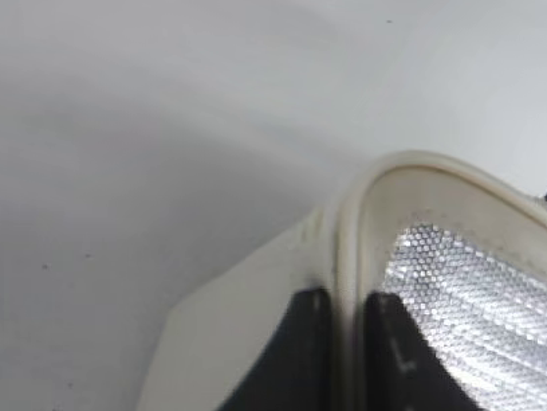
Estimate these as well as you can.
- How far from pixel column 408, row 98 is pixel column 401, row 46 in cm?
= 2.9
- How far from pixel column 284, row 6 is pixel column 468, row 16 in cm?
= 10.1
- How far from pixel column 90, row 49 is pixel column 32, row 258 in cm?
= 9.3
- Estimate the camera's range to pixel column 408, row 98. Use cm.
= 32.5
